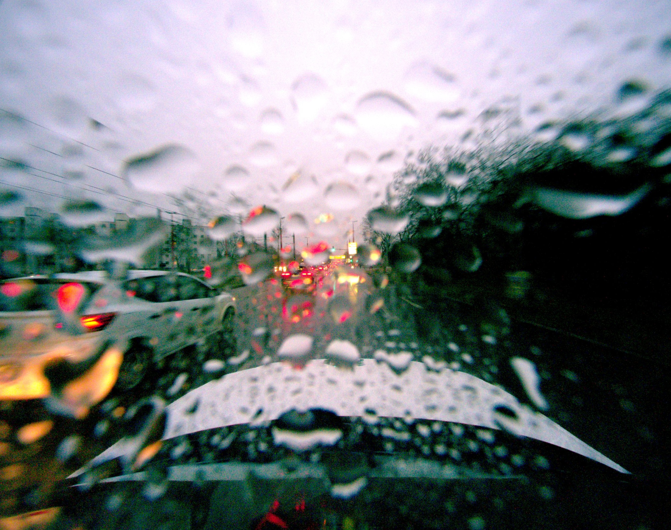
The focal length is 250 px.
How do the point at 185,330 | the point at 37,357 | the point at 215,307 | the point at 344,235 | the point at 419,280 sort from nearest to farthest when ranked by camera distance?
the point at 37,357
the point at 185,330
the point at 215,307
the point at 419,280
the point at 344,235

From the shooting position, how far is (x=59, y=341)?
2.27 meters

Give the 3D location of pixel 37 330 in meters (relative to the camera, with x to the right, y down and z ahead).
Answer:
(-2.62, 0.57, 2.17)

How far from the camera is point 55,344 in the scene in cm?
222

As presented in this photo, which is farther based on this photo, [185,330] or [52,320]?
[185,330]

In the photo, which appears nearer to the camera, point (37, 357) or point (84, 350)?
point (37, 357)

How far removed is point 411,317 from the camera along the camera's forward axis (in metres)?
7.39

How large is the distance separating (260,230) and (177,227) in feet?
48.4

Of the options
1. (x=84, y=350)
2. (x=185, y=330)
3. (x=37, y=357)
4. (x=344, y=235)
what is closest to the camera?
(x=37, y=357)

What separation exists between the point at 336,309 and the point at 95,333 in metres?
63.1

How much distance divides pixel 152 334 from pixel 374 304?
6266 cm

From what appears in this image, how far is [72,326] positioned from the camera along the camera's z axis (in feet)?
7.81

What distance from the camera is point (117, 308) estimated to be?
9.12 feet

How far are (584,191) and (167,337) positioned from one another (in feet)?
50.9

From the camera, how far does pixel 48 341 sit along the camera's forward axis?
2.21 metres

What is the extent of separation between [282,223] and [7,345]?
33539 millimetres

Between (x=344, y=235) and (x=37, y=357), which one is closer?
(x=37, y=357)

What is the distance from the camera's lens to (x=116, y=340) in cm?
282

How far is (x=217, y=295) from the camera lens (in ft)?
16.1

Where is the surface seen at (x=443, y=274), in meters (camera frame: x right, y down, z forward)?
(7.81, 0.86, 18.92)

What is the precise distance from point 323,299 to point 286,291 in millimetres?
2084

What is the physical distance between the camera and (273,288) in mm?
13629

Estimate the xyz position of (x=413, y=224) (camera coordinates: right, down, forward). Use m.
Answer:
(6.90, -3.61, 23.57)
